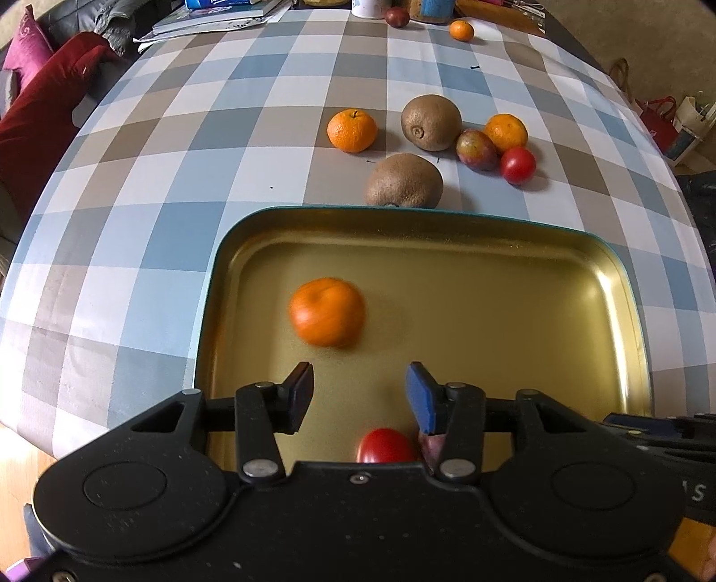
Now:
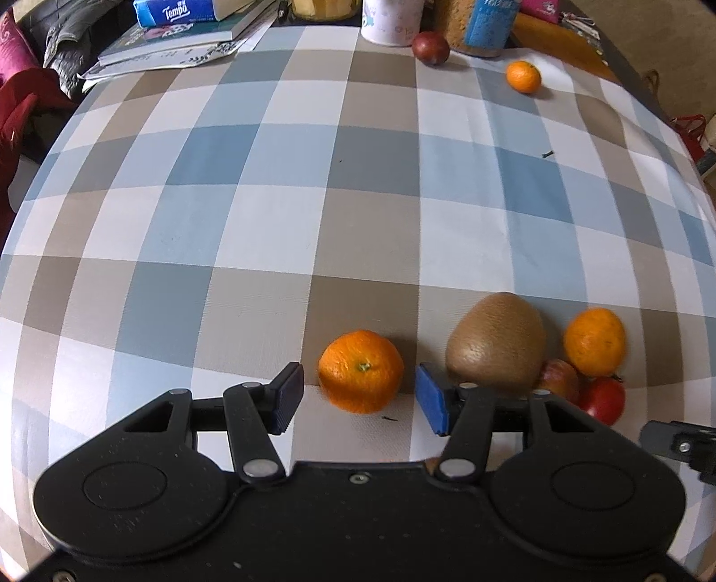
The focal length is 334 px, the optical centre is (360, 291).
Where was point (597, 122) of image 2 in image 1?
[521, 57]
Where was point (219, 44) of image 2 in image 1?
[253, 18]
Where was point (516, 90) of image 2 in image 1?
[456, 39]
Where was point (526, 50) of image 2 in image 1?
[468, 18]
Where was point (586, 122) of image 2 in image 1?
[511, 56]
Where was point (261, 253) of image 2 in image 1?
[292, 101]
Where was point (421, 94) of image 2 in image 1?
[390, 40]
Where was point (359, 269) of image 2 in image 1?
[351, 105]
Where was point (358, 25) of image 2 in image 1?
[349, 8]
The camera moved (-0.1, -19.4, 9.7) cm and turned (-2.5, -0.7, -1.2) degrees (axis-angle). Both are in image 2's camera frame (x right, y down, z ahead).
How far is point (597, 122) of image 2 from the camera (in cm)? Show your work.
In image 1: (521, 57)
Lens distortion: too large to triangulate
Depth ≈ 27.5 cm
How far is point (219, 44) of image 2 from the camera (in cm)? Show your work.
In image 1: (253, 18)
Lens distortion: too large to triangulate
Depth ≈ 29.1 cm
